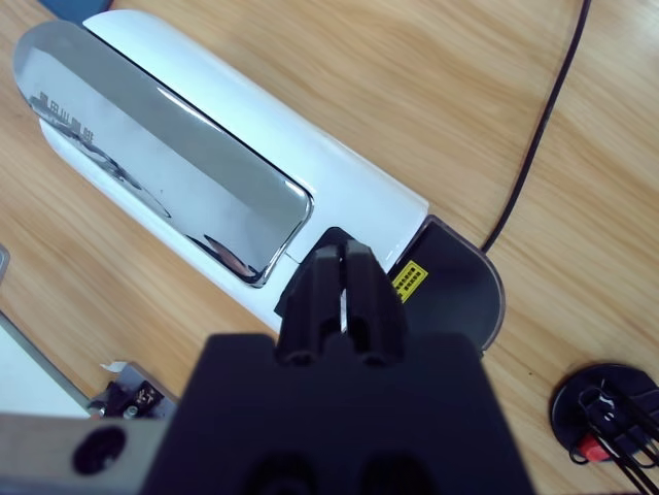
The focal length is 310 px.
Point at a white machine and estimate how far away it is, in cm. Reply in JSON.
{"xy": [230, 177], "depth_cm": 13.0}
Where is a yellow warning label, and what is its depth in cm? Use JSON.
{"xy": [410, 277], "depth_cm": 17.1}
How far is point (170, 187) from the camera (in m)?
0.14
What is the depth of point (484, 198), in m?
0.31
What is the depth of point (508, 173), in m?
0.30
